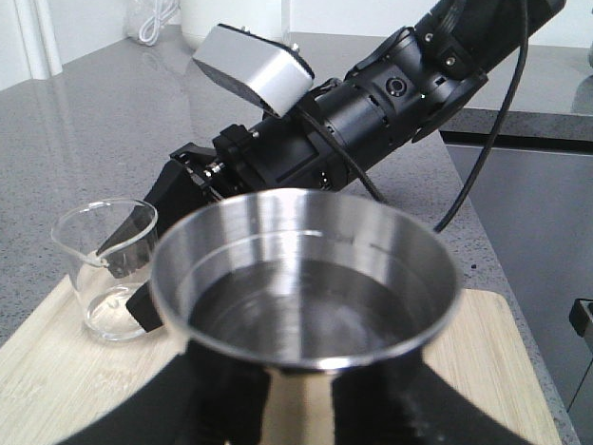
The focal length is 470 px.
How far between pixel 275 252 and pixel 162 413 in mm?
61

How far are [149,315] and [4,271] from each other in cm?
16.3

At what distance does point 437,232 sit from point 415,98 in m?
0.108

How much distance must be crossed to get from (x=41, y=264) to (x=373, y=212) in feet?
0.996

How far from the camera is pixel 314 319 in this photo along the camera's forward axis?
4.96 inches

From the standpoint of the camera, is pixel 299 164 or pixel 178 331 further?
pixel 299 164

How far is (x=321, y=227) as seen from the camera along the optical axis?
0.406ft

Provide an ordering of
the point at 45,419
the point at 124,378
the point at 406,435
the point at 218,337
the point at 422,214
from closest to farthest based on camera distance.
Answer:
the point at 406,435
the point at 218,337
the point at 45,419
the point at 124,378
the point at 422,214

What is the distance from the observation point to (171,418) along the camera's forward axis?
0.066m

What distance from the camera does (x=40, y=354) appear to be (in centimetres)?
24.8

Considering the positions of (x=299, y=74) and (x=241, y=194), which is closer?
(x=299, y=74)

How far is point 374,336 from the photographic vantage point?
118 mm

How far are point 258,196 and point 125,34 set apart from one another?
1.085 m

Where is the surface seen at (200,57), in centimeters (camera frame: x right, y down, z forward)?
(-4.8, -8.1, 22.9)

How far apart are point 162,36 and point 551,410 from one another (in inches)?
42.83

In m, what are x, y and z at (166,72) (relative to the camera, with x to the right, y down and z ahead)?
(-0.228, -0.263, 0.817)

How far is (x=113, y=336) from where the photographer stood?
10.04 inches

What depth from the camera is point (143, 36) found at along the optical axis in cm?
99.1

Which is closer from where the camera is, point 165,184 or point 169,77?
point 165,184

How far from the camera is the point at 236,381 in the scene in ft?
0.235

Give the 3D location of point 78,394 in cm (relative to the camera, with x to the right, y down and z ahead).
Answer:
(-10.3, 8.1, 22.8)

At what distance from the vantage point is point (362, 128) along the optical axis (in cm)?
28.1

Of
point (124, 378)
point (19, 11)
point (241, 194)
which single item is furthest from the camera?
point (19, 11)
